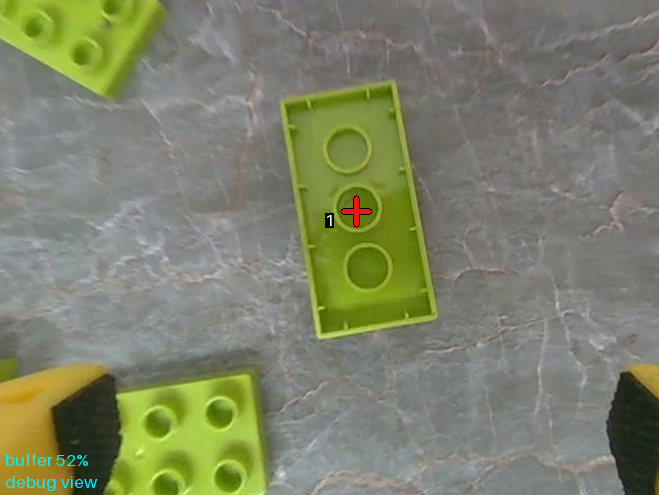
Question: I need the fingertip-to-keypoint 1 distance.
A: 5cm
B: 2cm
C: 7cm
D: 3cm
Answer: C

